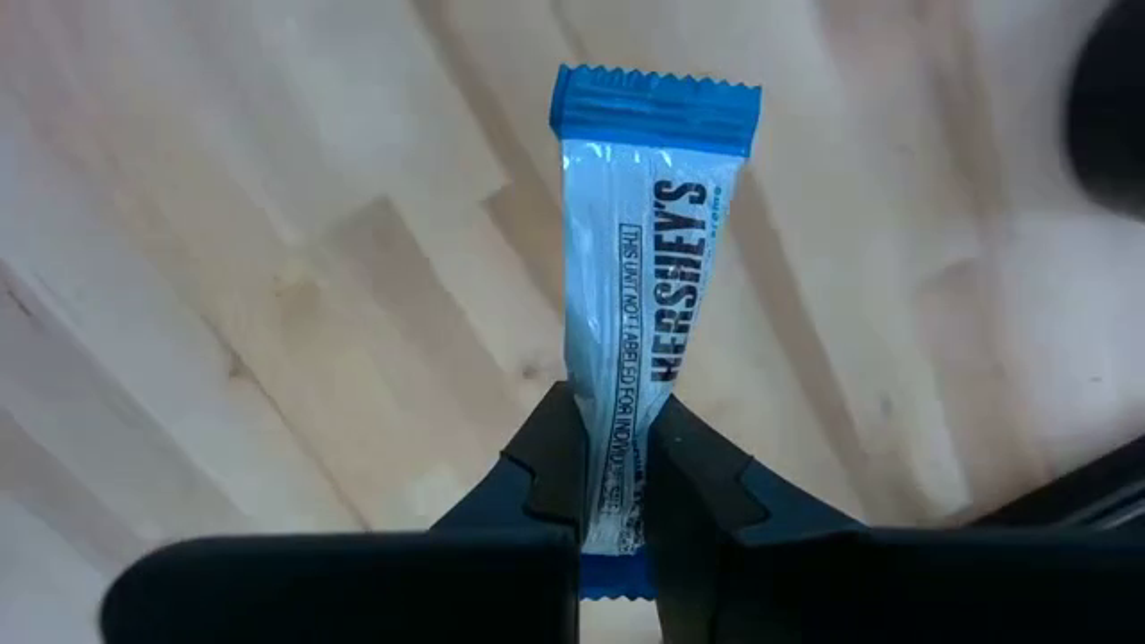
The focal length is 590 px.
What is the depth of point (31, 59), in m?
0.19
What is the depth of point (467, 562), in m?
0.04
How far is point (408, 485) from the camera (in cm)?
26.6
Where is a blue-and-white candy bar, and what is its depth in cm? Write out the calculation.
Position in the image: (646, 287)
Opposite edges: (597, 598), (659, 74)
Apparent span = √((659 - 597)² + (598 - 74)²) = 528 px
Physical span ≈ 8.0 cm
Distance = focal length × physical span / apparent span = 590 × 8.0 / 528 = 8.9 cm
